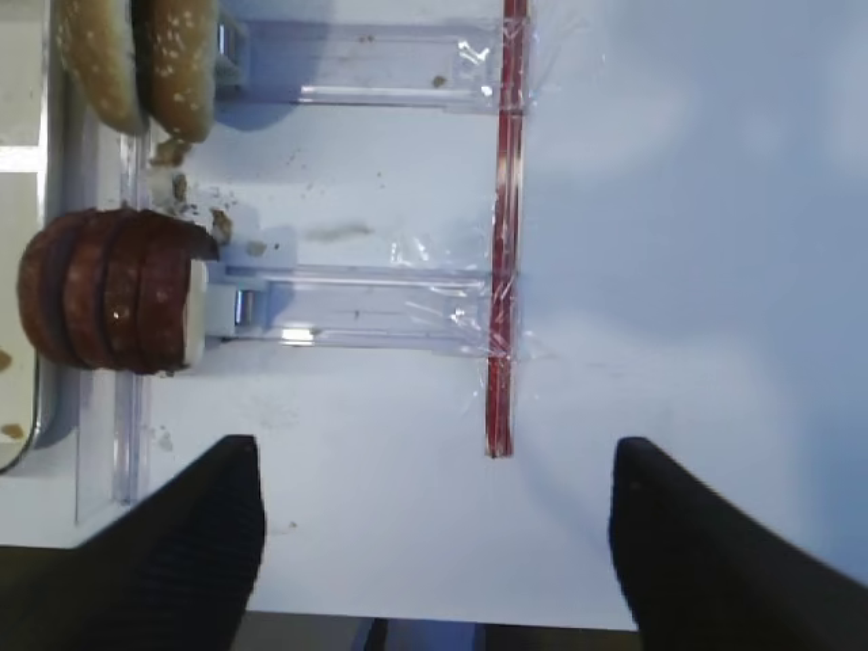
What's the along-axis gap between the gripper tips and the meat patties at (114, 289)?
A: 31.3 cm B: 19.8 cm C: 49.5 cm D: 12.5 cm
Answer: D
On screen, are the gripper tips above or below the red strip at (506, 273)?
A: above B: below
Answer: B
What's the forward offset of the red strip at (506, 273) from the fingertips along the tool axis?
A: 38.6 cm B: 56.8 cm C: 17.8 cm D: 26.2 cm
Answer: C
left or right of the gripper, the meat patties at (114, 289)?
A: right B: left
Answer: B
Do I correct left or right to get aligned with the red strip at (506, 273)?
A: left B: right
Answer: B
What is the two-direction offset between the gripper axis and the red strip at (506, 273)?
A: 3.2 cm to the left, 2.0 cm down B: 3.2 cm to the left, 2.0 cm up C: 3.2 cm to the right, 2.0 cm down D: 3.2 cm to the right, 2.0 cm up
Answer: C
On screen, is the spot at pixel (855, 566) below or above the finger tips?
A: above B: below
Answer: B
